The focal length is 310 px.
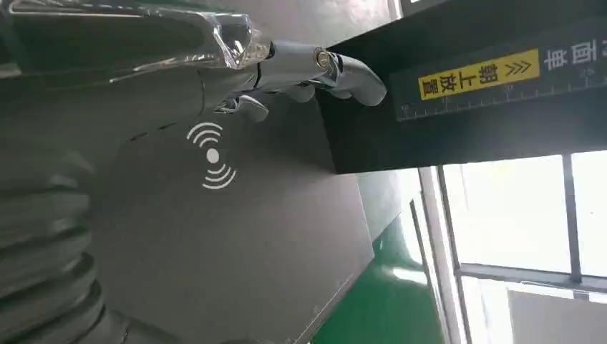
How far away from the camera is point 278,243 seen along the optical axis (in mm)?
321

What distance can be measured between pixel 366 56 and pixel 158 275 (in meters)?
0.284

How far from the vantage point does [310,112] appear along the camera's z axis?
14.89 inches

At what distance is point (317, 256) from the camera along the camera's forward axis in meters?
0.370

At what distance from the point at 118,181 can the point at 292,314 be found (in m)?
0.225

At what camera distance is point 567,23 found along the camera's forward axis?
228 mm

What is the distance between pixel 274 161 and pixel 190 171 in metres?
0.102

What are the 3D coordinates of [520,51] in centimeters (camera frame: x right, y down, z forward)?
(17.4, -10.0, 24.9)

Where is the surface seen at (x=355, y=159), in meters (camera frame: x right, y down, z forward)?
(0.058, -0.018, 0.380)

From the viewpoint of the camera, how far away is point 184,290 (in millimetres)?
226

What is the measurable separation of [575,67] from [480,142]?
0.286 ft

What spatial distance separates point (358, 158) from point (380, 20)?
420 mm

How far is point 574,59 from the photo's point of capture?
0.231 metres

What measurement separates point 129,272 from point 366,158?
10.50 inches

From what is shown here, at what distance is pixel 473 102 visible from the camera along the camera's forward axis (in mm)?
281

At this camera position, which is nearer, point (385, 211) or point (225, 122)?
point (225, 122)

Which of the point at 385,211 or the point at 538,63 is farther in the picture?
the point at 385,211

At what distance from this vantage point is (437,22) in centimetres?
28.0

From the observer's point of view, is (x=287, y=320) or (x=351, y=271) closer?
(x=287, y=320)

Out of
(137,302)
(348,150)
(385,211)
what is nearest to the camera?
(137,302)

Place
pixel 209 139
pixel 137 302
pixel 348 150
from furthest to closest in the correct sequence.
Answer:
pixel 348 150
pixel 209 139
pixel 137 302

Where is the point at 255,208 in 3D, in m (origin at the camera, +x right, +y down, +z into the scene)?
(-0.051, 0.033, 0.299)

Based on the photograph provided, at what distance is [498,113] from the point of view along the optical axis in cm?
27.1
